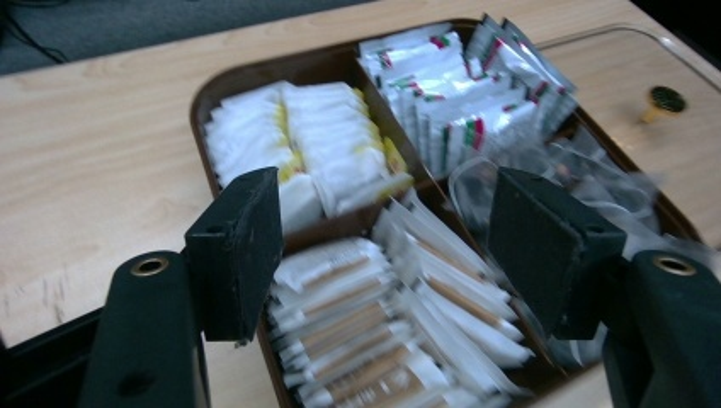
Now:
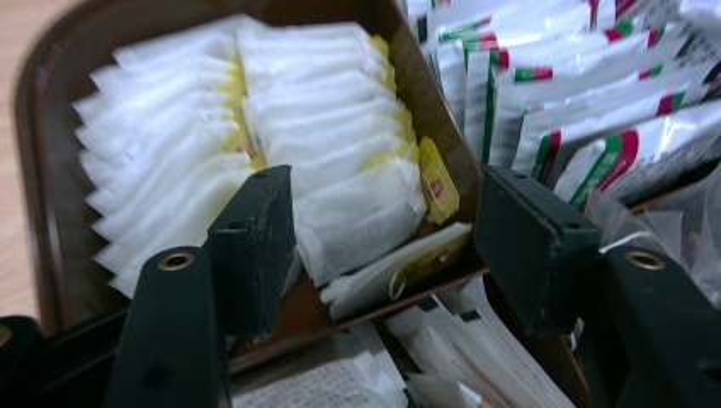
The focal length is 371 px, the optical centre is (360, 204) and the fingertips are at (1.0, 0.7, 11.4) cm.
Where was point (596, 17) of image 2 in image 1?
[470, 71]
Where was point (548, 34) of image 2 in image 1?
[445, 81]
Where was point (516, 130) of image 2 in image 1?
[428, 125]
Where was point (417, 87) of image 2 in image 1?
[380, 113]
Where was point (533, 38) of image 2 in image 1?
[438, 83]
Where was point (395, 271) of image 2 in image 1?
[372, 196]
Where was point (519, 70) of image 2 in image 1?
[427, 96]
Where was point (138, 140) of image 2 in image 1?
[235, 142]
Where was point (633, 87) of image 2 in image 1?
[485, 102]
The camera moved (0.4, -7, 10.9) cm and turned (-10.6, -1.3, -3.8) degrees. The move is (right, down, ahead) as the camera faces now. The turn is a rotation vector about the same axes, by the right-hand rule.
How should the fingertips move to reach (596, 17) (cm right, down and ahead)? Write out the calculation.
In image 1: (470, 71)
Lens distortion: small
With the camera's turn undone = (470, 71) rotated by (10.6, 1.3, 3.8) degrees = (501, -5)
Disparity in x = 501 - 596 = -95 px
Pixels from centre = 501 - 360 = 141 px
Depth = (focal length * move right - pixels from centre * move ahead) / disparity = (371 * 0.4 - 141 * 10.9) / (-95) = (148.4 - 1536.9) / (-95) = -1388.5 / (-95) = 14.6 cm
Right of the camera = (x - centre x) * depth / focal length = (596 - 360) * 14.6 / 371 = 9.3 cm
Down from the camera = (y - centre y) * depth / focal length = (17 - 204) * 14.6 / 371 = -7.4 cm
From the fingertips = (right, down, depth) - fingertips = (9.3, -7.4, 14.6) - (1.0, 0.7, 11.4) = (8.3, -8.1, 3.2) cm
Would the fingertips close on that exact spot? no
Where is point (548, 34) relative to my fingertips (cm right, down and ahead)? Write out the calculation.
In image 1: (445, 81)
Lens distortion: small
With the camera's turn undone = (445, 81) rotated by (10.6, 1.3, 3.8) degrees = (473, 5)
Disparity in x = 473 - 548 = -75 px
Pixels from centre = 473 - 360 = 113 px
Depth = (focal length * move right - pixels from centre * move ahead) / disparity = (371 * 0.4 - 113 * 10.9) / (-75) = (148.4 - 1231.7) / (-75) = -1083.3 / (-75) = 14.4 cm
Right of the camera = (x - centre x) * depth / focal length = (548 - 360) * 14.4 / 371 = 7.3 cm
Down from the camera = (y - centre y) * depth / focal length = (34 - 204) * 14.4 / 371 = -6.6 cm
From the fingertips = (right, down, depth) - fingertips = (7.3, -6.6, 14.4) - (1.0, 0.7, 11.4) = (6.3, -7.3, 3.0) cm
Would the fingertips close on that exact spot? no
